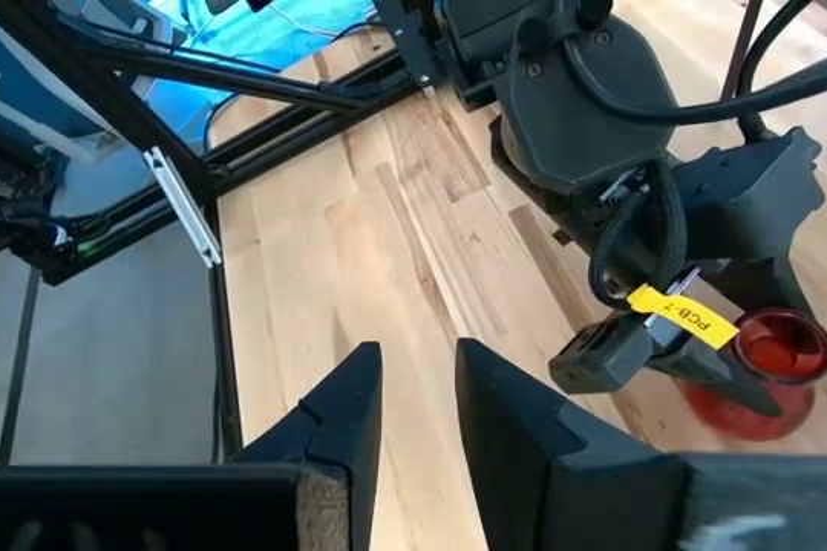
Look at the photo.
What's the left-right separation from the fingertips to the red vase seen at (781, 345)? I'd say 212 millimeters to the right.
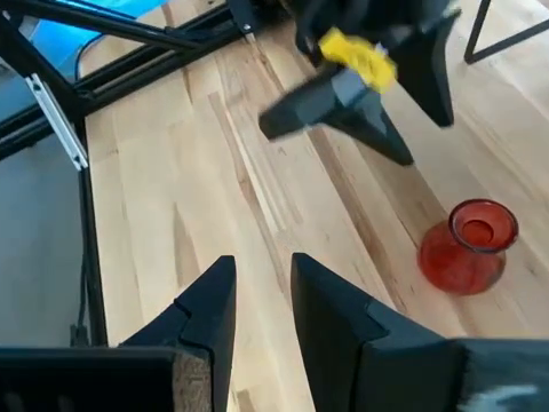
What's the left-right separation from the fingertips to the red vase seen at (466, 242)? I'd say 162 millimeters to the right.
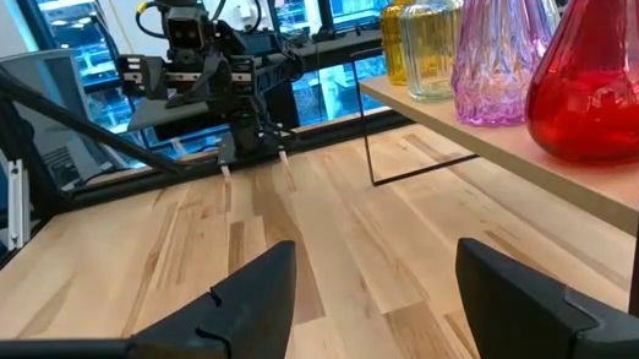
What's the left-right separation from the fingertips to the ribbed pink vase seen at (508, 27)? I'd say 90 millimeters to the right.
